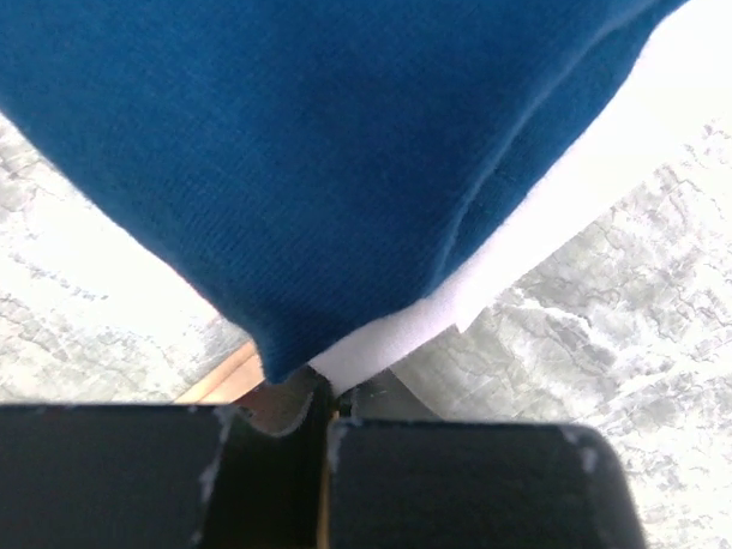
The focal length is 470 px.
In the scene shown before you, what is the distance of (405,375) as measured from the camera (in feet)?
0.615

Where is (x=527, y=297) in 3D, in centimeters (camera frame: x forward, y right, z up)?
(18.9, 6.5, -0.9)

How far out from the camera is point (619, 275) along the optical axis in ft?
0.630

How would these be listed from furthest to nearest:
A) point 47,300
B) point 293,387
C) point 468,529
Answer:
1. point 47,300
2. point 293,387
3. point 468,529

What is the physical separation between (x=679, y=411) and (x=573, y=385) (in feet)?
0.185

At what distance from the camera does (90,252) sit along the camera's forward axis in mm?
163

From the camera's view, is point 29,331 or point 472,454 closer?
point 472,454

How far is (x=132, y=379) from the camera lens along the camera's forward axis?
174mm

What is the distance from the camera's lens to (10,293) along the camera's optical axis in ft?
0.530

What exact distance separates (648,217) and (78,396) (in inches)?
9.12

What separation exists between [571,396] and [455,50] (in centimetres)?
15.9

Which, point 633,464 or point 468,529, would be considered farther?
point 633,464

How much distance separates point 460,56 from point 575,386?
15.5cm

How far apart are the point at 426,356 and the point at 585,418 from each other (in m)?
0.079

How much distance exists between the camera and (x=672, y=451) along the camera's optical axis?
0.214 metres

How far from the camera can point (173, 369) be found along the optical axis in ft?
0.574

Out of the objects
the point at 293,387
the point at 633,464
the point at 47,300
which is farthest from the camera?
the point at 633,464

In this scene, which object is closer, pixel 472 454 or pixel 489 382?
pixel 472 454

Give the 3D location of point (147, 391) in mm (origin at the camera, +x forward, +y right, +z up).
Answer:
(175, -82, -44)

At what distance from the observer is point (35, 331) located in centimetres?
16.5

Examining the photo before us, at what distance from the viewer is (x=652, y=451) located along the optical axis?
0.697 feet

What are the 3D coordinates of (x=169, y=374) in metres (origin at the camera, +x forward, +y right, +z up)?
(0.175, -0.073, -0.037)

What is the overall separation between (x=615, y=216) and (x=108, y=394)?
0.207m
